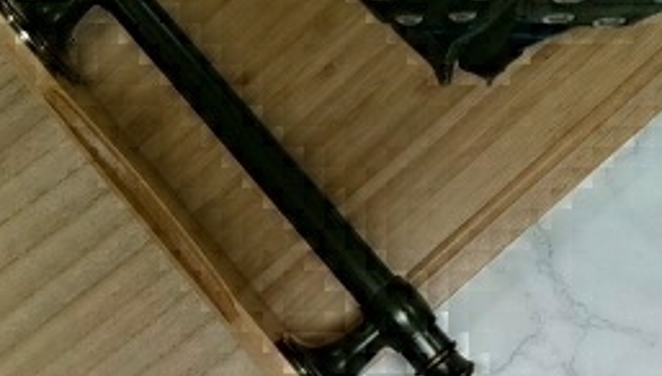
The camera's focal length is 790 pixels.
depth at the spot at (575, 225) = 43cm
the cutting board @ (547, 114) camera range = 43cm
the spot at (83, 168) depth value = 45cm
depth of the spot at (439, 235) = 43cm
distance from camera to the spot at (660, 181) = 43cm
